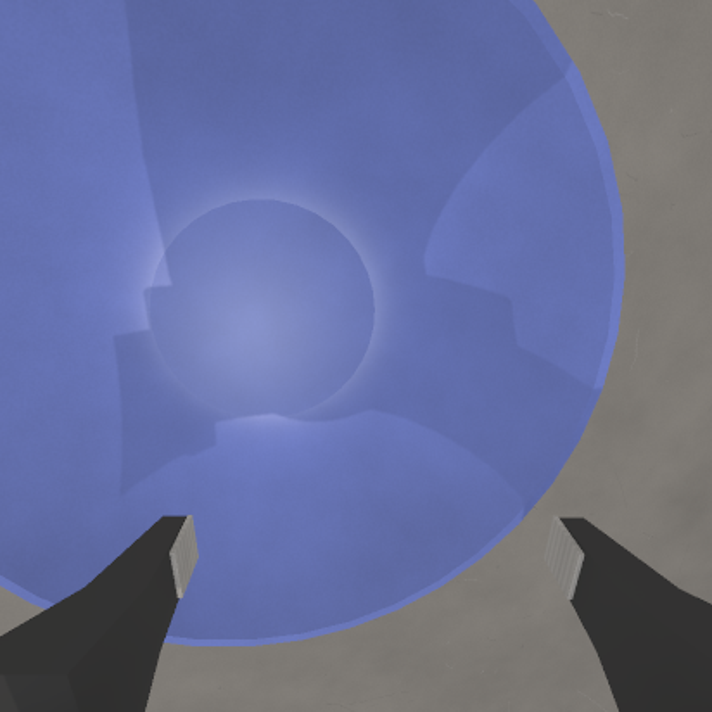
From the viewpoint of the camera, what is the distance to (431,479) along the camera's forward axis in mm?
160

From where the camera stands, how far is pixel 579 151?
10.9cm

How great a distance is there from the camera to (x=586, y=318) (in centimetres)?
12.8

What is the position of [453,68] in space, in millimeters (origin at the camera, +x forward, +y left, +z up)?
(111, -23, 69)

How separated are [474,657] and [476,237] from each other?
238 millimetres

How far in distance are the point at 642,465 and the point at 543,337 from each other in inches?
5.28

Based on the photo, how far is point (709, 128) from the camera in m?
0.17

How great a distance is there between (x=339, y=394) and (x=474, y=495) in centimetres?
6.1

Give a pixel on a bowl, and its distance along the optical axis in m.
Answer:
[222,247], 0.146 m

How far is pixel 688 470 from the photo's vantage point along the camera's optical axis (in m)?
0.23

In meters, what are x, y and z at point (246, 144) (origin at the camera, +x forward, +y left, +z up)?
(0.134, 0.033, 0.064)

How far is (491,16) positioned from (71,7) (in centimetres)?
8.7

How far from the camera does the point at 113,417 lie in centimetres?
14.6

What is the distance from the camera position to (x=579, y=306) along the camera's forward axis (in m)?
0.13

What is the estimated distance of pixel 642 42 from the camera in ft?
0.52
